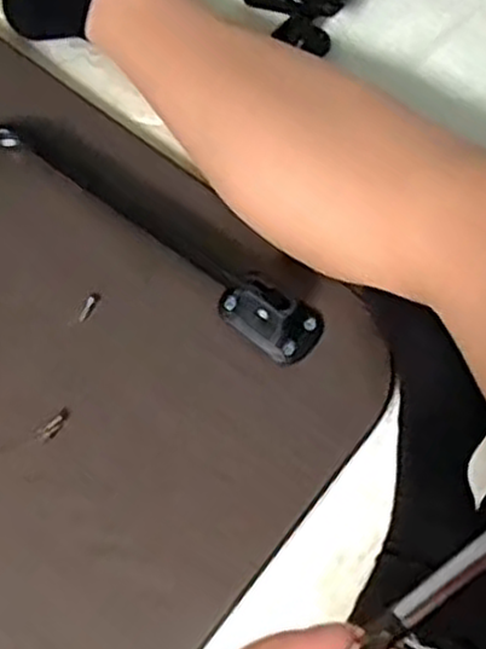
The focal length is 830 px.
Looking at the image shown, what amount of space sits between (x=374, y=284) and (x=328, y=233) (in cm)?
3.8

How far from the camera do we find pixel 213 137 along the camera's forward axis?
48.7 centimetres

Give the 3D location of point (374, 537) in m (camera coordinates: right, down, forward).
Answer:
(0.068, 0.109, 0.449)

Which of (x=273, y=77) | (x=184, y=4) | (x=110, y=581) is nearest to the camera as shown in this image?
(x=110, y=581)

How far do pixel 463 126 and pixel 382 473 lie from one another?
0.241m

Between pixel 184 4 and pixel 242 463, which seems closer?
pixel 242 463

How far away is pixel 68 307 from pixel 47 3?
26.3 centimetres

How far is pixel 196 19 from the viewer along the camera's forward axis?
20.74 inches

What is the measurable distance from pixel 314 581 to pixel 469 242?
0.635ft

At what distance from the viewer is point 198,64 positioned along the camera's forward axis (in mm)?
506

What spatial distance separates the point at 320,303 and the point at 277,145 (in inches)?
3.79

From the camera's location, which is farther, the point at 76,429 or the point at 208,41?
the point at 208,41

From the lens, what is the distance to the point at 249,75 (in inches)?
19.27

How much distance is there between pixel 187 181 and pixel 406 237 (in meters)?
0.167

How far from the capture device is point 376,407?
1.493ft

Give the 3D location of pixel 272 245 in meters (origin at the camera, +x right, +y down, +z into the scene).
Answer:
(0.018, -0.047, 0.493)

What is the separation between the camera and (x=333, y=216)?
44.4 cm

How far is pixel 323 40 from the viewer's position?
0.587 m

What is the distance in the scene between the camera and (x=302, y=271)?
1.612 ft

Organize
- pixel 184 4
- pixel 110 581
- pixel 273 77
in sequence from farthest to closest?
pixel 184 4
pixel 273 77
pixel 110 581

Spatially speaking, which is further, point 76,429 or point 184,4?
point 184,4

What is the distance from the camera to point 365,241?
0.436 meters

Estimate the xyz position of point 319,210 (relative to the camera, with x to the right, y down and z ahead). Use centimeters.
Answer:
(4.2, -6.2, 44.8)
